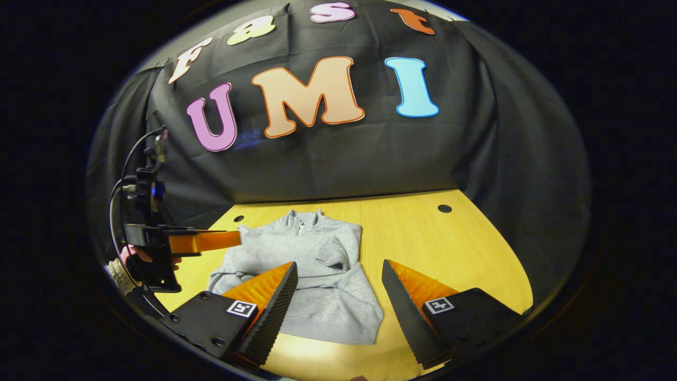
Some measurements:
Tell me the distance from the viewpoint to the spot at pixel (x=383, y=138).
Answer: 560 millimeters
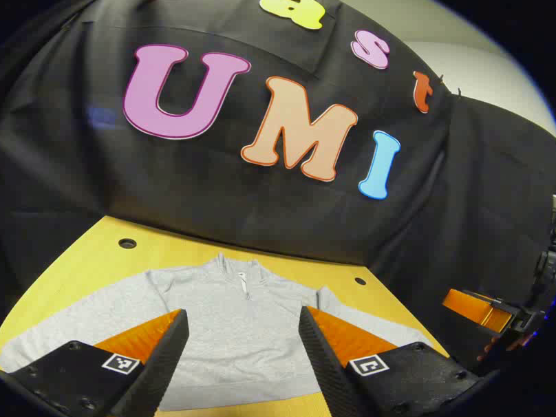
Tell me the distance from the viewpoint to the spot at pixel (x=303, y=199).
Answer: 688 millimeters
